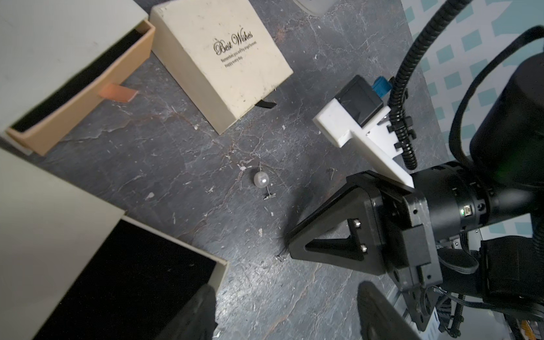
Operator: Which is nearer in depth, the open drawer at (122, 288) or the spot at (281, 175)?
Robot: Pretty sure it's the open drawer at (122, 288).
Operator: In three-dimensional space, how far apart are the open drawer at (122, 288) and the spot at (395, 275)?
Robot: roughly 17.5 cm
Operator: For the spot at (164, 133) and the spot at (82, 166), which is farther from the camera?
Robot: That's the spot at (164, 133).
